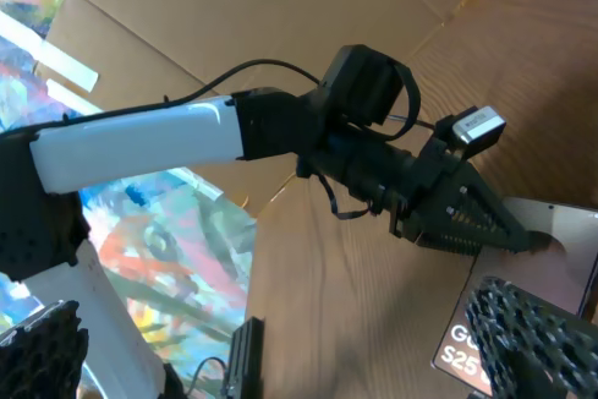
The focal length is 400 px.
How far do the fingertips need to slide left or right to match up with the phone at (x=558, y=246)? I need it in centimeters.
Close to 23.7 centimeters to the right.
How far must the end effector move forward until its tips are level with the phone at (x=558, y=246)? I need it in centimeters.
19.3 centimeters ahead.
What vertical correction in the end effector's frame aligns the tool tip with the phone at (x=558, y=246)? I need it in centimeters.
Shift 11.1 centimeters down.
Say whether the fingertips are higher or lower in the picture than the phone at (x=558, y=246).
In the picture, the fingertips appear lower than the phone at (x=558, y=246).
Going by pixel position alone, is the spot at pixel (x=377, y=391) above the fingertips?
No.
